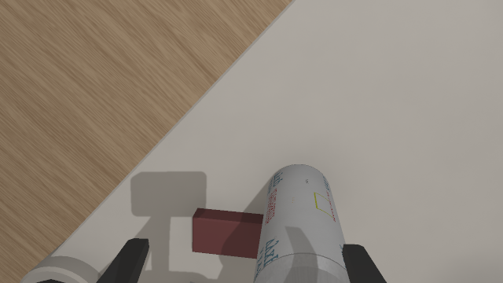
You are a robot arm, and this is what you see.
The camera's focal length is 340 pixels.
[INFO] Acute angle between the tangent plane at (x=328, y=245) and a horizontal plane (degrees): 90
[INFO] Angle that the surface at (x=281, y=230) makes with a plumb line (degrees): 0
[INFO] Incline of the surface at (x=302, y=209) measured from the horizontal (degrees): 90
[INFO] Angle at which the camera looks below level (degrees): 73
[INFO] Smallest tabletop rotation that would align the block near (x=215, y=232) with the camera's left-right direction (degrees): 3
